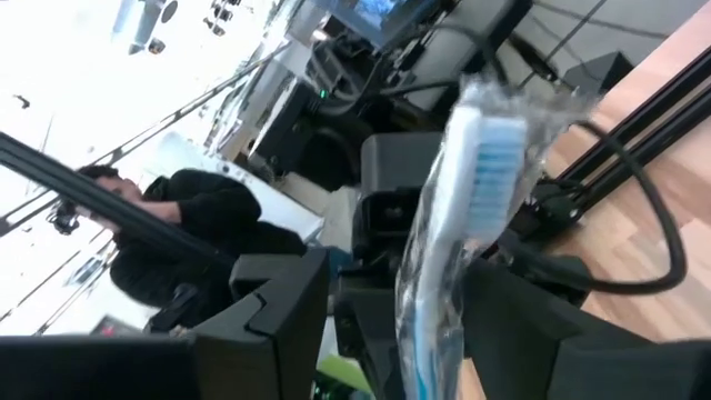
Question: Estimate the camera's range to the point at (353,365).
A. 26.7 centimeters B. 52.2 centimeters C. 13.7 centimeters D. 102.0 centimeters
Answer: B.

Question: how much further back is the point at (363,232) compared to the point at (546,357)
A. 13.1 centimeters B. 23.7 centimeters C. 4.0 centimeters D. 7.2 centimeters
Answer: A.

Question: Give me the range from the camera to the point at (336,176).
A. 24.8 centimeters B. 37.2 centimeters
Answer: A.

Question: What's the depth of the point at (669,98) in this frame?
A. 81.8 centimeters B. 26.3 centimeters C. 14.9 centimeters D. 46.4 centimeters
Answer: D.

